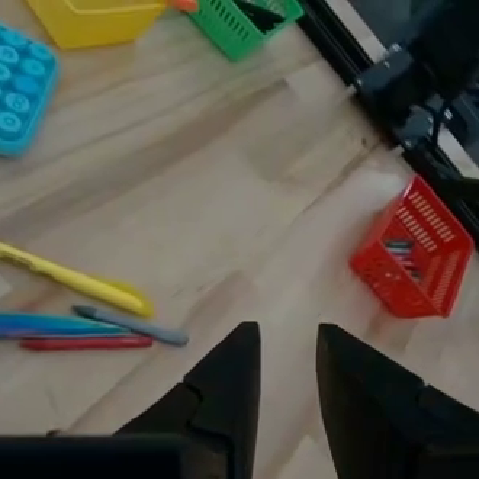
Should someone behind the camera, looking the same way, grab the yellow stick at column 54, row 272 with their left or right hand to avoid reaching across their body?
A. left
B. right
A. left
Which edge of the yellow stick at column 54, row 272, left or right as the camera sees it, should a person grab to hold it at the end farthest from the gripper?
A. right
B. left
B. left
